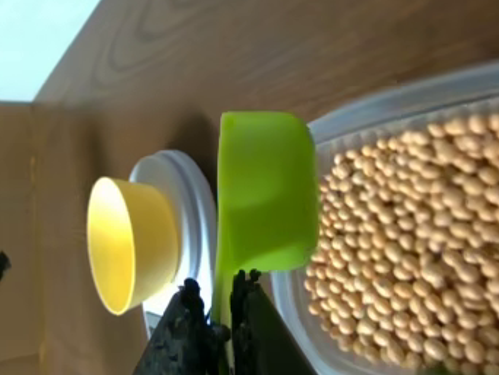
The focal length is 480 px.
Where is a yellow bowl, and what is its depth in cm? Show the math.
Position in the image: (146, 225)
Edge pixels: (133, 183), (133, 307)
Span in the image = 307 - 183 = 124 px
Actual span ~ 10.1 cm
Distance = focal length * actual span / span in the image = 480 * 10.1 / 124 = 39.1 cm
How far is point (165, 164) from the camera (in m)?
0.428
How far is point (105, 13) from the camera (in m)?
0.668
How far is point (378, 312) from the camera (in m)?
0.198
